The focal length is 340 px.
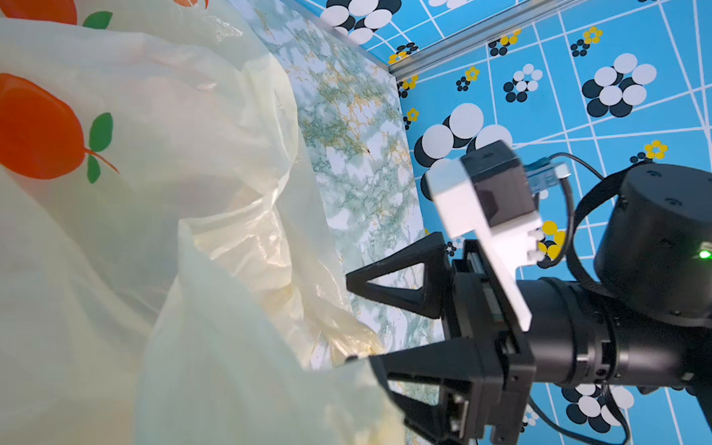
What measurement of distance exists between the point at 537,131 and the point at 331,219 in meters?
0.487

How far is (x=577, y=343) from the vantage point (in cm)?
19.7

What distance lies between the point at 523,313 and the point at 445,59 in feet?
2.318

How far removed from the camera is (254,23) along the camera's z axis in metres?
0.406

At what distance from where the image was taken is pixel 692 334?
0.634ft

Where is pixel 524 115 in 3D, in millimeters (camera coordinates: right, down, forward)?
(357, -213, 691)

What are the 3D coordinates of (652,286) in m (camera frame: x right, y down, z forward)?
(0.148, 0.029, 0.172)

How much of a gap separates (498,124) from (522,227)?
0.628 meters

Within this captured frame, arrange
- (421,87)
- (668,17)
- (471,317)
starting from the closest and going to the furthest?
1. (471,317)
2. (668,17)
3. (421,87)

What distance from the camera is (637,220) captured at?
0.169 meters

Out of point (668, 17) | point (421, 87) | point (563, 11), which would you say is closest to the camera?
point (668, 17)

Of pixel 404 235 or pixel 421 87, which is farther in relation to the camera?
pixel 421 87

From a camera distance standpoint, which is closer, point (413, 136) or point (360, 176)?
point (360, 176)

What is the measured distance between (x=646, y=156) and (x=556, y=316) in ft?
1.943

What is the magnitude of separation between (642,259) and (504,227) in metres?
0.069

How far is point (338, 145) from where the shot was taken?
0.528 metres

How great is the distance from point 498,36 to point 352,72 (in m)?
0.350

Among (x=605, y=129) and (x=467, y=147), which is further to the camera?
(x=467, y=147)

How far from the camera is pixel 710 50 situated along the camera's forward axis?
0.534 meters

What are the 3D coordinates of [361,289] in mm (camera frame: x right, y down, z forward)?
(5, 45, 263)

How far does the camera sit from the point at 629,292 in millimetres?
183

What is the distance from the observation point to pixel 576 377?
0.666ft

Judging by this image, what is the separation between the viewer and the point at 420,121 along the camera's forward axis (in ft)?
2.650
